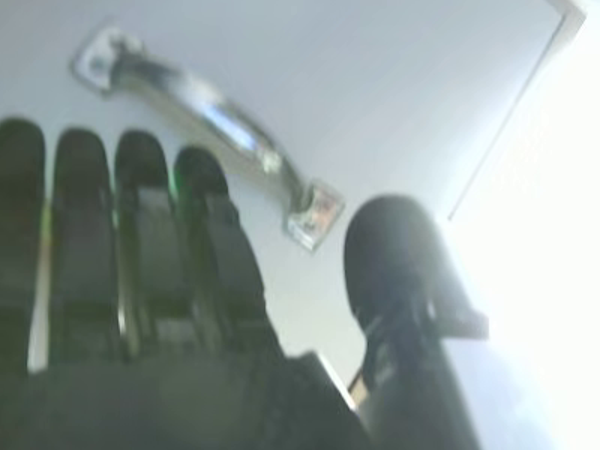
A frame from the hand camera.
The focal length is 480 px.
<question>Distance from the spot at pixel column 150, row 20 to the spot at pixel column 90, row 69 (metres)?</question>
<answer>Best guess: 0.038 m.</answer>
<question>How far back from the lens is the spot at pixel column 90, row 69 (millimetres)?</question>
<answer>211 mm or so.</answer>
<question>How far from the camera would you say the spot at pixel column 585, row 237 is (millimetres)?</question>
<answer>It's about 517 mm away.</answer>
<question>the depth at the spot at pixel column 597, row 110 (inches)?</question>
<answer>Its depth is about 21.6 in.</answer>
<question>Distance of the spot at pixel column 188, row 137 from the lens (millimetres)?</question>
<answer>218 mm.</answer>
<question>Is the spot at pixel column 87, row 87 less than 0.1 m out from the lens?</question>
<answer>no</answer>
